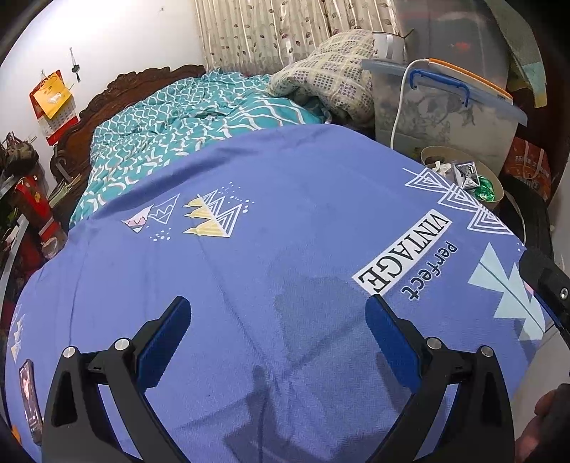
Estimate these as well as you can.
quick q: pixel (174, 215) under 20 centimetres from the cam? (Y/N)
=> N
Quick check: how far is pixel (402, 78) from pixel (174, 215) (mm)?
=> 600 millimetres
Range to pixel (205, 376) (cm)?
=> 15.8 centimetres
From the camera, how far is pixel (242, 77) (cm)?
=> 143.5 centimetres
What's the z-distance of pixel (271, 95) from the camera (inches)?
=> 30.3 inches
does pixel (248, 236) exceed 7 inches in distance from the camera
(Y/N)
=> Y
